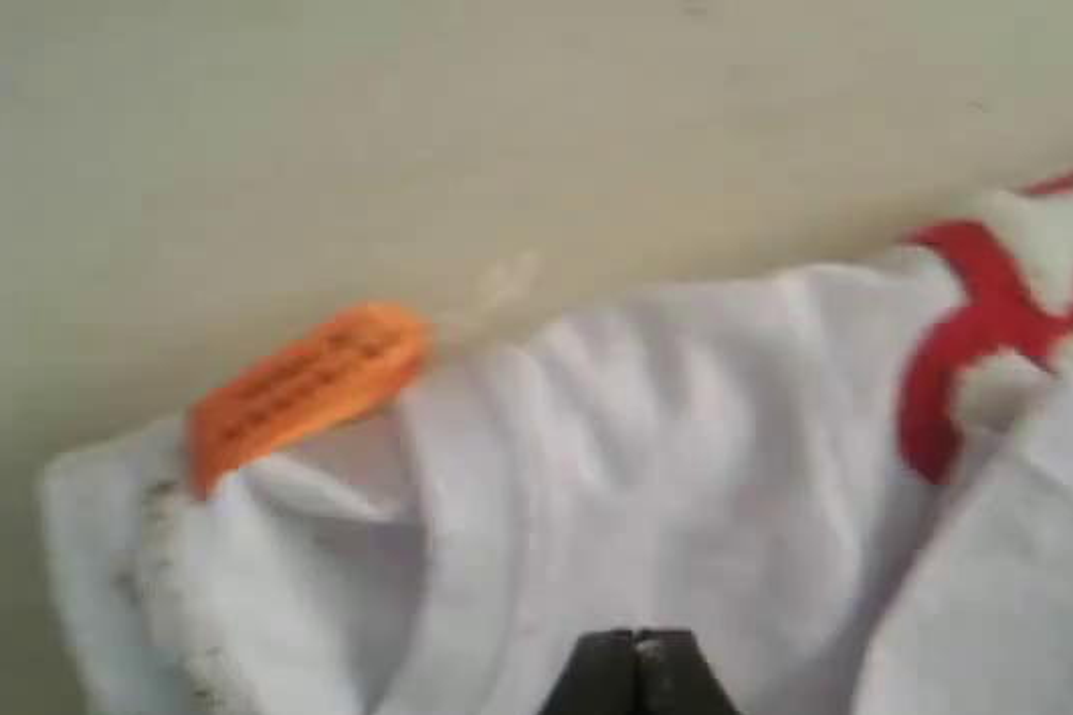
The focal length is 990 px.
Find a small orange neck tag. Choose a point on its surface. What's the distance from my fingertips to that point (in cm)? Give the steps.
Where the fingertips would meet: pixel (636, 705), depth ≈ 12.0 cm
Small orange neck tag: pixel (306, 386), depth ≈ 18.1 cm
Forward = object depth − fingertip depth = 18.1 − 12.0 = 6.1 cm
Right of the fingertips ≈ -5.9 cm
Down from the fingertips ≈ -4.2 cm
Distance = √(forward² + right² + down²) = √(6.1² + (-5.9)² + (-4.2)²) = 9.5 cm
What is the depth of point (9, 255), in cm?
21.4
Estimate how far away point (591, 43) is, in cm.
23.7
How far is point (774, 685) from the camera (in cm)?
20.7
